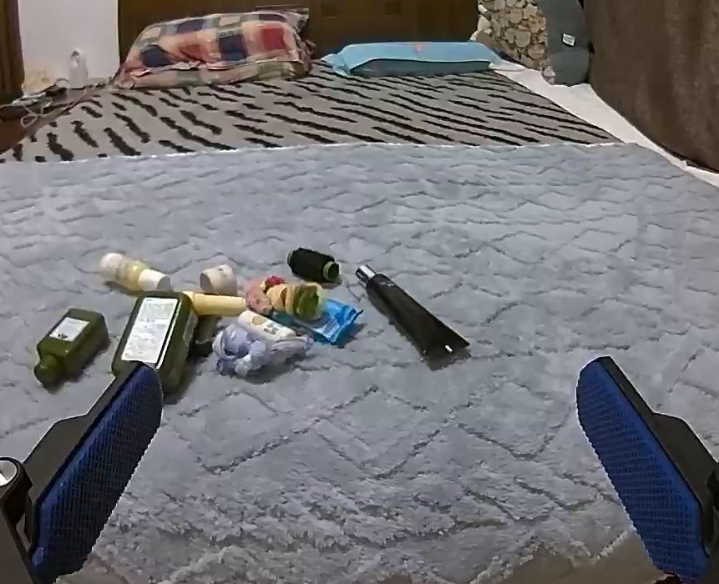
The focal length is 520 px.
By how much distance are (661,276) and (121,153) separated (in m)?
1.017

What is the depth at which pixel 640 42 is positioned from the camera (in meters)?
1.056

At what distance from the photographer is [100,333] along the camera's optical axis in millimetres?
411

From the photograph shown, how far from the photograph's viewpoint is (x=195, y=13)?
1758 mm

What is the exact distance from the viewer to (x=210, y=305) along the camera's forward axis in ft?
1.367

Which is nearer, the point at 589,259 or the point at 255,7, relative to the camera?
the point at 589,259

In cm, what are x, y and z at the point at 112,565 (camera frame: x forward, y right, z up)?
(27.7, -16.0, -18.6)

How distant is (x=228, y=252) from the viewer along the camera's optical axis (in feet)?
1.822

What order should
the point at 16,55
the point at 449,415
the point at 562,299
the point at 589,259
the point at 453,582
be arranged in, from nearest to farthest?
1. the point at 453,582
2. the point at 449,415
3. the point at 562,299
4. the point at 589,259
5. the point at 16,55

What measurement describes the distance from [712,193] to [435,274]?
537mm

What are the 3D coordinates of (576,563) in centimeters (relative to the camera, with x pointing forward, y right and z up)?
(29.7, 14.6, -19.3)

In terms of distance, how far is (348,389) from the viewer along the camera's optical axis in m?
0.369

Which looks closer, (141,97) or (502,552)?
(502,552)

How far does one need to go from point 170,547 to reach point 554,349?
0.324m

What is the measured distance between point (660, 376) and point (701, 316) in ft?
0.367

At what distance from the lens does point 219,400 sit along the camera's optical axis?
14.09 inches

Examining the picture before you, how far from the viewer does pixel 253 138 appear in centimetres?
99.4

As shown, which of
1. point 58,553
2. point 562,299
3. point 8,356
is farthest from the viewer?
point 562,299

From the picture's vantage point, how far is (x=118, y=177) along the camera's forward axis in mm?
775

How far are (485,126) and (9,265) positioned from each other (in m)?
0.969

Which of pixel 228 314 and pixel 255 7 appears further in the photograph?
pixel 255 7

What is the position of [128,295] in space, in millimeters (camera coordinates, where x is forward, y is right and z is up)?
(485, -233, -9)

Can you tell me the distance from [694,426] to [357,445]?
255 millimetres
